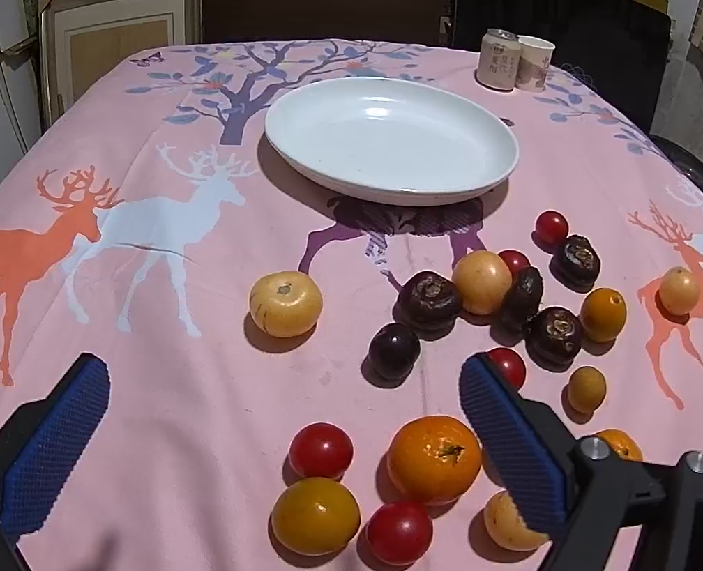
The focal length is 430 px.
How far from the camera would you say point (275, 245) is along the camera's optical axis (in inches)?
12.56

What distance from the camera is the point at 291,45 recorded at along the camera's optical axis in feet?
2.183

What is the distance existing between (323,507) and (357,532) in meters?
0.037

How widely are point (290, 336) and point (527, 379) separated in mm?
154

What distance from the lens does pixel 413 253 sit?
330mm

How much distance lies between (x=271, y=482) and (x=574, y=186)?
1.372 ft

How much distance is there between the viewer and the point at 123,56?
1.176 meters

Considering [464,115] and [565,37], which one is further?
[565,37]

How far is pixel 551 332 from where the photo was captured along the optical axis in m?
0.259

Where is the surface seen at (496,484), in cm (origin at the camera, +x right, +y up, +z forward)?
(8.2, -10.9, 20.8)

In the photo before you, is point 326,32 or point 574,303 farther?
point 326,32

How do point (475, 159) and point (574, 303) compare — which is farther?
point (475, 159)

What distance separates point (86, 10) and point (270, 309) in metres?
1.533

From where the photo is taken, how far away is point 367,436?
22.4 centimetres

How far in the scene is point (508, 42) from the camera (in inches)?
21.91

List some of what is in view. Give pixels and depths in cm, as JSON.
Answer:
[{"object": "pale yellow fruit", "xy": [286, 305], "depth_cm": 24.6}, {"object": "yellow plum", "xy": [315, 515], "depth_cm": 16.0}, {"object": "white plate", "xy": [390, 139], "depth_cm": 44.1}, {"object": "pink tablecloth", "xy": [164, 406], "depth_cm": 21.3}, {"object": "big orange", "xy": [434, 458], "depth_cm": 18.2}]

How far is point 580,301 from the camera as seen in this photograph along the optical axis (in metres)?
0.308

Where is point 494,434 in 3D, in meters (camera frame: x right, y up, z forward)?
(0.034, -0.035, 0.093)
